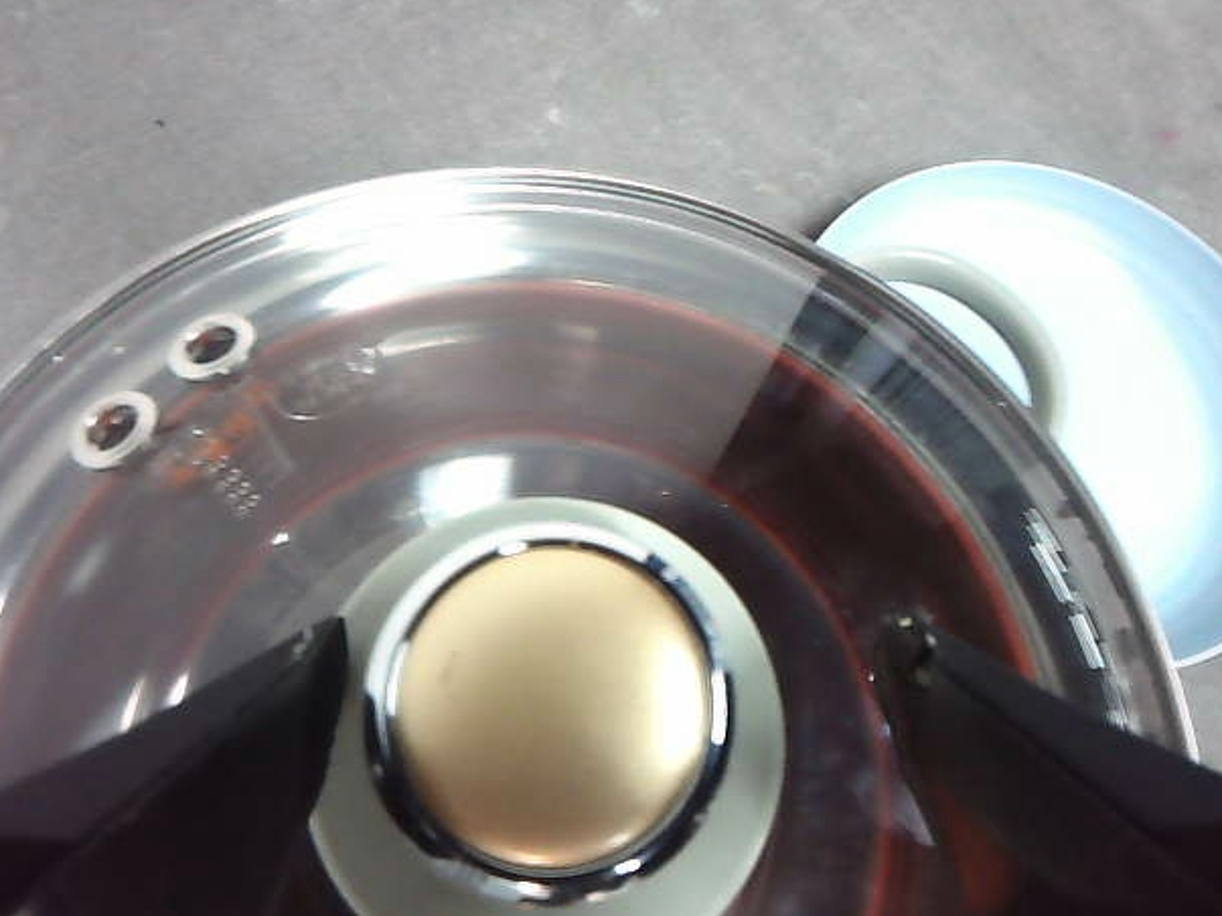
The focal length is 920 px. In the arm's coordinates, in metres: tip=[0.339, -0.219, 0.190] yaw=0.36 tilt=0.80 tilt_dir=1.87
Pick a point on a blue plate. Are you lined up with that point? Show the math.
Blue plate: pixel (1113, 313)
Going straight down, the gripper lands at: (612, 643)
Gap right in the image: about 0.218 m
Gap up in the image: about 0.184 m
Image right, in the arm's axes = (cos(yaw), sin(yaw)) = (cos(0.36), sin(0.36)) = (0.936, 0.352)
Image up, in the arm's axes = (-sin(yaw), cos(yaw)) = (-0.352, 0.936)
Move = gap right * image right + gap up * image up = 0.218 * (0.936, 0.352) + 0.184 * (-0.352, 0.936) = (0.139, 0.249) m
Target = tip + move = (0.339, -0.219) + (0.139, 0.249) = (0.478, 0.030) m
Length of the move = sqrt(0.139^2 + 0.249^2) = 0.285 m
Lined up (within 0.02 m)? 0.285 >= 0.02, so no
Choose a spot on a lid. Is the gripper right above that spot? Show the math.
Lid: pixel (392, 390)
Going straight down, the gripper lands at: (612, 643)
Gap right in the image: about -0.045 m
Gap up in the image: about 0.066 m
Image right, in the arm's axes = (cos(yaw), sin(yaw)) = (cos(0.36), sin(0.36)) = (0.936, 0.352)
Image up, in the arm's axes = (-sin(yaw), cos(yaw)) = (-0.352, 0.936)
Move = gap right * image right + gap up * image up = -0.045 * (0.936, 0.352) + 0.066 * (-0.352, 0.936) = (-0.065, 0.046) m
Target = tip + move = (0.339, -0.219) + (-0.065, 0.046) = (0.274, -0.173) m
Length of the move = sqrt((-0.065)^2 + 0.046^2) = 0.080 m
Lined up (within 0.02 m)? 0.080 >= 0.02, so no
